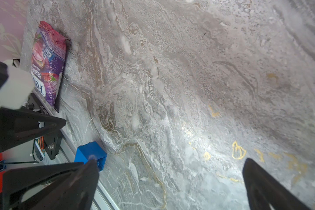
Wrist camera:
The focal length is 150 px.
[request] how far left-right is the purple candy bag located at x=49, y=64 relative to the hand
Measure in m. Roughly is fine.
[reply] Left 0.25 m
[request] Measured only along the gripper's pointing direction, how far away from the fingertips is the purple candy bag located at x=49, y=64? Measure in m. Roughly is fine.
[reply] Approximately 0.23 m
